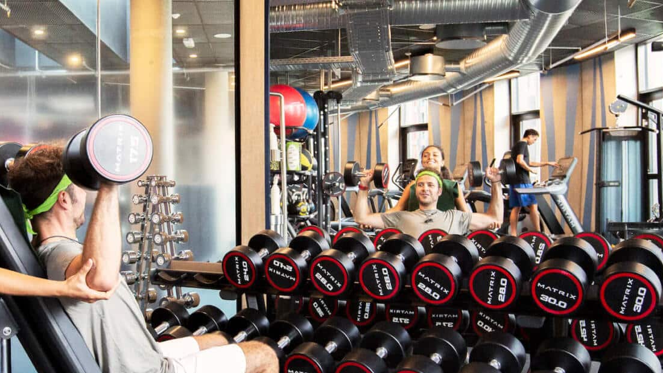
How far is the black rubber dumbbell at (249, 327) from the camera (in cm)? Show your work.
Endpoints: (223, 331), (265, 315)
Physical span ≈ 18.6 cm
Span in the image = √((265 − 223)² + (331 − 315)²) = 45 px
Focal length ≈ 660 px
Depth = focal length × physical span ÷ span in the image = 660 × 18.6 ÷ 45 = 272.8 cm
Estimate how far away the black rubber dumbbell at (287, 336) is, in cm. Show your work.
Endpoints: (254, 339), (312, 327)
Physical span ≈ 24.0 cm
Span in the image = √((312 − 254)² + (339 − 327)²) = 59 px
Depth = focal length × physical span ÷ span in the image = 660 × 24.0 ÷ 59 = 268.5 cm
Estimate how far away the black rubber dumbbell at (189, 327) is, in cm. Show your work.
Endpoints: (157, 337), (227, 320)
Physical span ≈ 29.3 cm
Span in the image = √((227 − 157)² + (337 − 320)²) = 72 px
Depth = focal length × physical span ÷ span in the image = 660 × 29.3 ÷ 72 = 268.6 cm
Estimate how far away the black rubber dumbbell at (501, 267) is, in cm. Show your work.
Endpoints: (521, 238), (481, 306)
Physical span ≈ 26.5 cm
Span in the image = √((521 − 481)² + (306 − 238)²) = 79 px
Depth = focal length × physical span ÷ span in the image = 660 × 26.5 ÷ 79 = 221.4 cm
